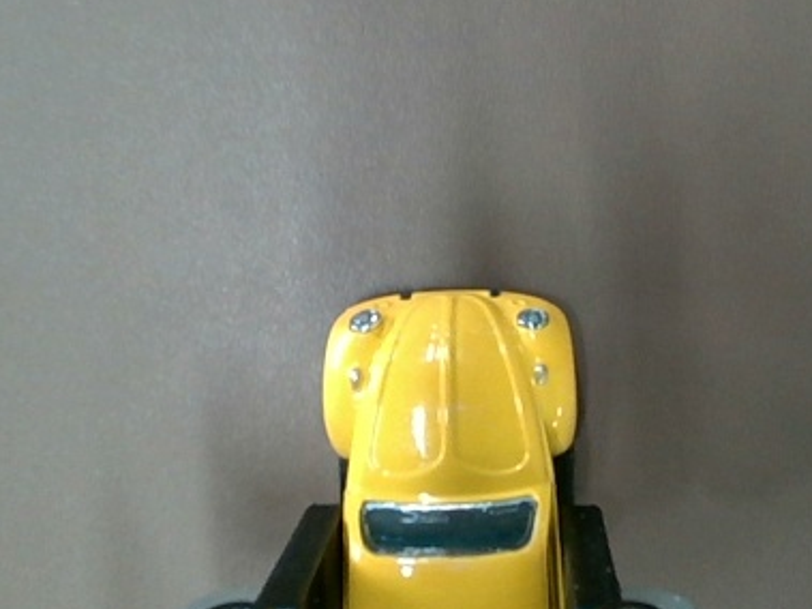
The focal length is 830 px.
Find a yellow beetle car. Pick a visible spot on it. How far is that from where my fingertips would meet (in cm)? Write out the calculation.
Where the fingertips would meet: at (451, 550), depth ≈ 16.4 cm
Yellow beetle car: at (450, 389), depth ≈ 14.1 cm
Forward = object depth − fingertip depth = 14.1 − 16.4 = -2.3 cm
Right of the fingertips ≈ 0.1 cm
Down from the fingertips ≈ -3.6 cm
Straight-line distance = √(forward² + right² + down²) = √((-2.3)² + 0.1² + (-3.6)²) = 4.3 cm
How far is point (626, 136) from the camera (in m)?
0.171
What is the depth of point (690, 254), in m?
0.172
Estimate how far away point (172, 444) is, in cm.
17.0
